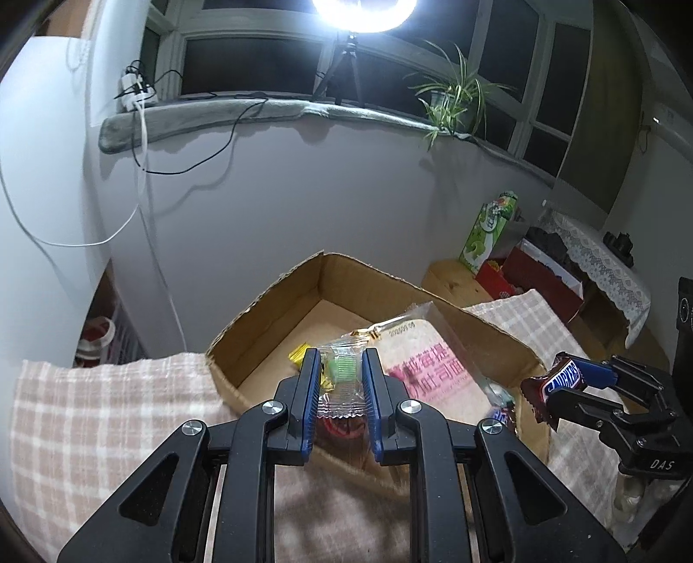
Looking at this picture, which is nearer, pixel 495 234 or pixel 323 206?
pixel 323 206

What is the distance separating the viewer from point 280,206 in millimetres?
571

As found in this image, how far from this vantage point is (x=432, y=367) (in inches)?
7.00

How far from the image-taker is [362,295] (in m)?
0.277

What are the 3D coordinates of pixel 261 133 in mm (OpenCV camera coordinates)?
(-158, -307, 449)

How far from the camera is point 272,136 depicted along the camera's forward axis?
462mm

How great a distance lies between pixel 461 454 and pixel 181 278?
2.246 ft

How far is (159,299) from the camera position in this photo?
1.942 feet

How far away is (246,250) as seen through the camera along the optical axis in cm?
60.8

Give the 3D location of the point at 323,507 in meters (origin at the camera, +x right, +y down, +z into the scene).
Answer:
(-0.013, 0.159, 0.144)

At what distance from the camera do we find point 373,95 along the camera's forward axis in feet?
3.609

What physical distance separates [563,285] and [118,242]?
1.222 m

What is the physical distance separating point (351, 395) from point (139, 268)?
0.651 metres

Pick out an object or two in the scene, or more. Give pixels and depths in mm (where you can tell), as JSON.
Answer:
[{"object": "wrapped bread slice", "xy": [427, 373], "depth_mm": 175}, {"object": "green carton", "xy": [487, 232], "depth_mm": 808}, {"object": "green sweet", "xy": [340, 368], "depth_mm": 121}, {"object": "red box", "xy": [537, 277], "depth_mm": 676}, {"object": "cardboard box", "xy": [277, 299], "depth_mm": 227}, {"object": "pink checked cloth", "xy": [87, 412]}]

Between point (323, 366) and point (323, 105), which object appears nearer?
point (323, 366)

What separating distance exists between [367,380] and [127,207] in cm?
60.6

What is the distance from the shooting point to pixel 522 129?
1.448 metres

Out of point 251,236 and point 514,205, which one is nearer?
point 251,236
